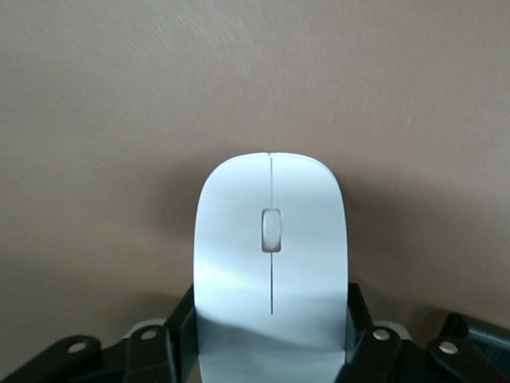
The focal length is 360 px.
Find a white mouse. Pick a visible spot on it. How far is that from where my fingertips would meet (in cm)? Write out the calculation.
Where the fingertips would meet: pixel (274, 300), depth ≈ 16.4 cm
White mouse: pixel (270, 239), depth ≈ 13.2 cm
Ahead = object depth − fingertip depth = 13.2 − 16.4 = -3.2 cm
Right of the fingertips ≈ 0.1 cm
Down from the fingertips ≈ -3.5 cm
Straight-line distance = √(ahead² + right² + down²) = √((-3.2)² + 0.1² + (-3.5)²) = 4.7 cm
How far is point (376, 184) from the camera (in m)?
0.163
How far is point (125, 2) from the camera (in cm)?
14.6
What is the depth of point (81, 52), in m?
0.147
